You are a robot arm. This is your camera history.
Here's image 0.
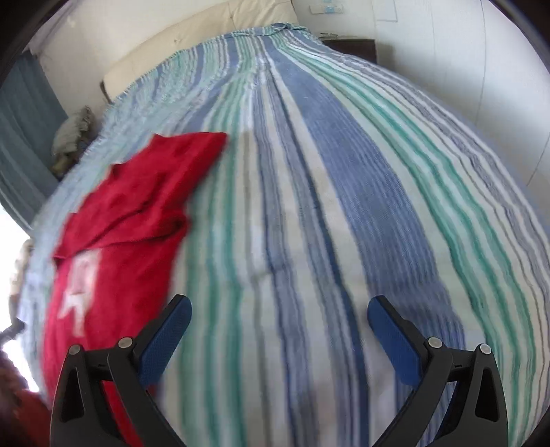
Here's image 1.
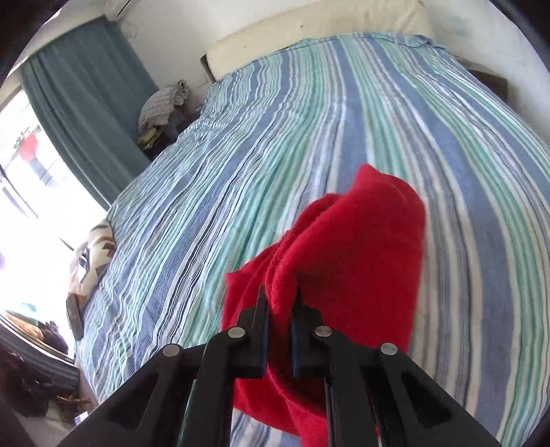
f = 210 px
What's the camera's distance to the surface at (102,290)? 46.7 cm
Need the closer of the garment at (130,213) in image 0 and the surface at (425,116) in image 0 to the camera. the surface at (425,116) in image 0
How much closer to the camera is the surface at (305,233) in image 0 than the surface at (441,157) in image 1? 11.4 cm
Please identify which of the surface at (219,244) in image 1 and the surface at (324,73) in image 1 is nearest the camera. the surface at (219,244) in image 1
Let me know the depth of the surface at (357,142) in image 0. 17.7 cm
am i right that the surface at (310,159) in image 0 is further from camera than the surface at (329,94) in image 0 no
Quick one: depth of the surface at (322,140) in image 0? 19.3 cm
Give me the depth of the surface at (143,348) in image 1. 28.8 cm
